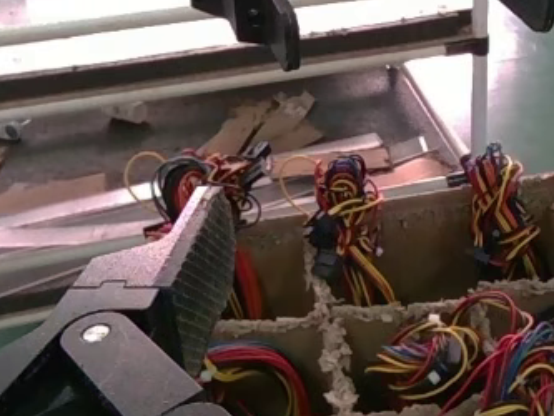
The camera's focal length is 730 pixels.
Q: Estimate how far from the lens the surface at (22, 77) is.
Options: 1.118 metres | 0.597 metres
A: 1.118 metres
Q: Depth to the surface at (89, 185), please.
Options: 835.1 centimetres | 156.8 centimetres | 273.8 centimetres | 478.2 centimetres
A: 156.8 centimetres
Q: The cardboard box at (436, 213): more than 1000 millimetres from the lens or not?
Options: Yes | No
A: No
